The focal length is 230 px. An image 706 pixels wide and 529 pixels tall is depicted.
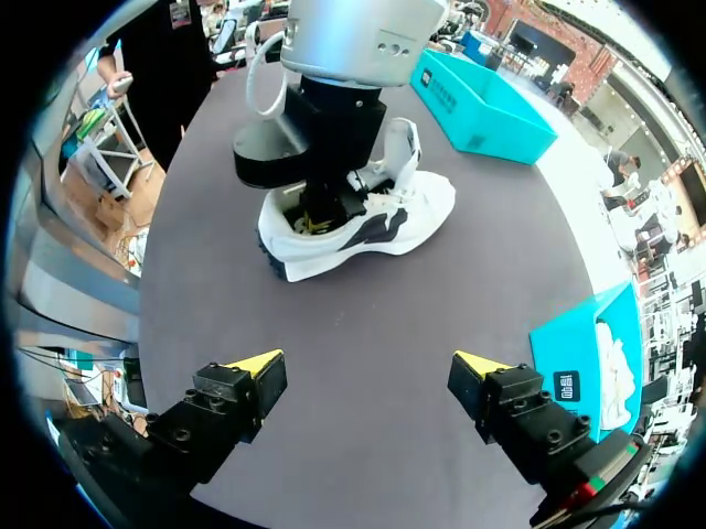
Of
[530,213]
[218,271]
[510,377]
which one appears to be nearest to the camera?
[510,377]

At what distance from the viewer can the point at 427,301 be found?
316 millimetres

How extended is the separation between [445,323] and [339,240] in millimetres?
186

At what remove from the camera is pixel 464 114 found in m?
0.380

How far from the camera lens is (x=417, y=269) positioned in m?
0.331

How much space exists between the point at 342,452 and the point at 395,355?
5.94 inches

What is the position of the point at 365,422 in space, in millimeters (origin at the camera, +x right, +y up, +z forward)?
(-4, -191, 248)

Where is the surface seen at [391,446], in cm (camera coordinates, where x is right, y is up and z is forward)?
(2.9, -23.1, 23.9)

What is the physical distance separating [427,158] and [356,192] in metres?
0.304

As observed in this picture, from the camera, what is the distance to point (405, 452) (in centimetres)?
23.8

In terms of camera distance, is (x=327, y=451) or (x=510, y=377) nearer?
(x=510, y=377)

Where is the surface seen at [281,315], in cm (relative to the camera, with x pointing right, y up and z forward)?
(-11.1, -5.7, 27.8)

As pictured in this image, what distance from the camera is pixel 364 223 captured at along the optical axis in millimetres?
247

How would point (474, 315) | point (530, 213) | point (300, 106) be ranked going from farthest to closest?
1. point (530, 213)
2. point (474, 315)
3. point (300, 106)

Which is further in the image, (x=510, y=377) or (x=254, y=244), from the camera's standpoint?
(x=254, y=244)

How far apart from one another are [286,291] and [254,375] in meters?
0.225

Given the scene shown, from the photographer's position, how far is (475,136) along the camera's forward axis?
404 millimetres

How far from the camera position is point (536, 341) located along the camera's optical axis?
306 mm

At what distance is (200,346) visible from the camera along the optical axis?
24.1 cm

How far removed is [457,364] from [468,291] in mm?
257

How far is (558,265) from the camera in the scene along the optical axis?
39.6cm

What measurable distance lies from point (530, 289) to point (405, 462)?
0.359 m

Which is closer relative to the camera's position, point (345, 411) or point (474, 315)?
point (345, 411)
